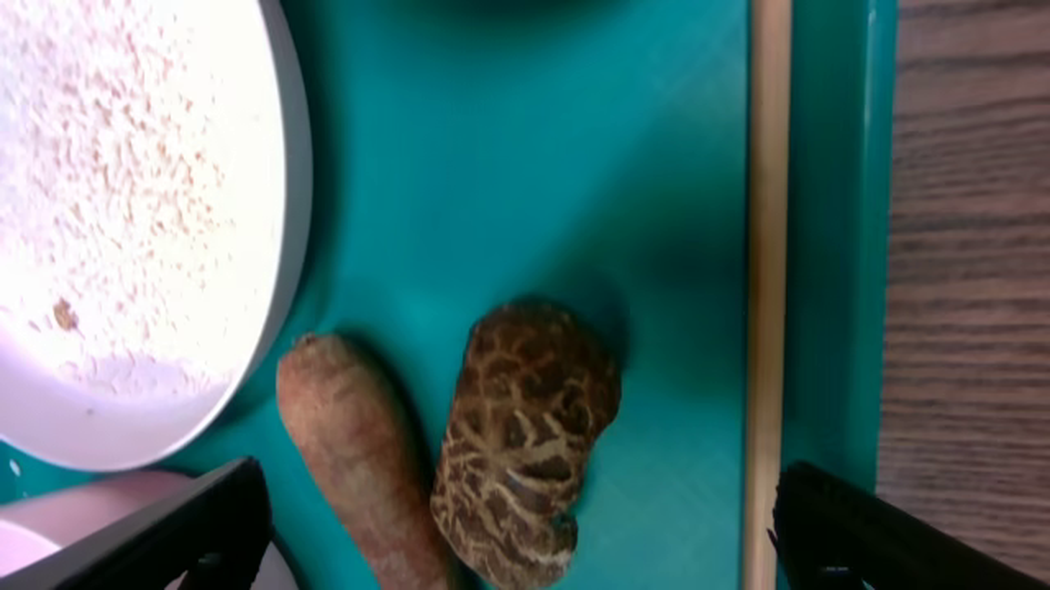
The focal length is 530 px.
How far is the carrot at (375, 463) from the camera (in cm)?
11.8
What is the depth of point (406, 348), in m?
0.141
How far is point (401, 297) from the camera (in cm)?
14.0
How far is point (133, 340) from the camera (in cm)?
16.5
